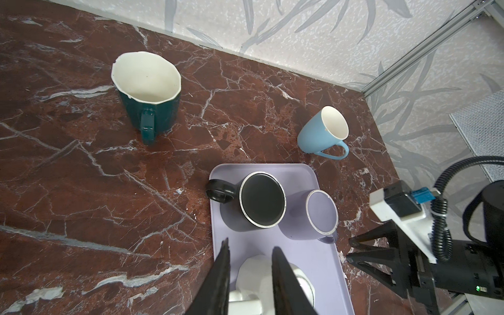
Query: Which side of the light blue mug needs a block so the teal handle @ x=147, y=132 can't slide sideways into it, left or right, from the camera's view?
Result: left
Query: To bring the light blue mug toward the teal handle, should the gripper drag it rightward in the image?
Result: no
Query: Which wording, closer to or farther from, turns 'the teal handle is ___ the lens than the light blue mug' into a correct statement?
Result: closer to
